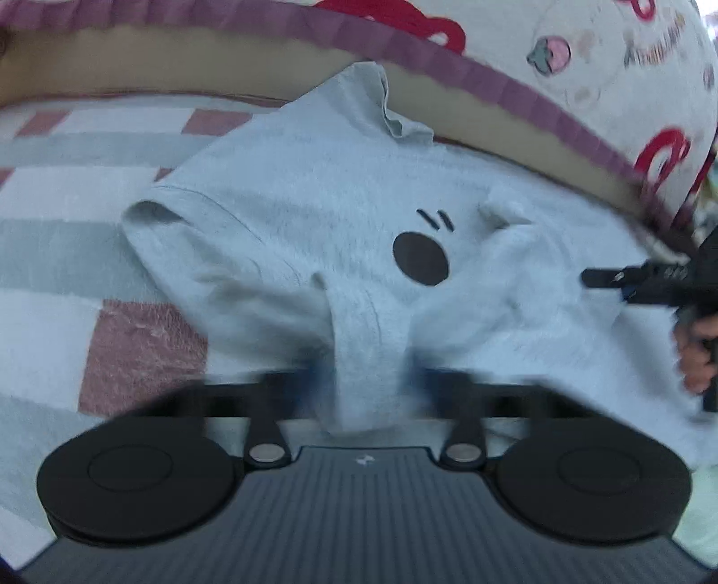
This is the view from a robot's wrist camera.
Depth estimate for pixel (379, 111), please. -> 14.9 in.
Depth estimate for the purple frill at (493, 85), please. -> 15.2 in from the camera.
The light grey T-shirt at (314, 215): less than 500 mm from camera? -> yes
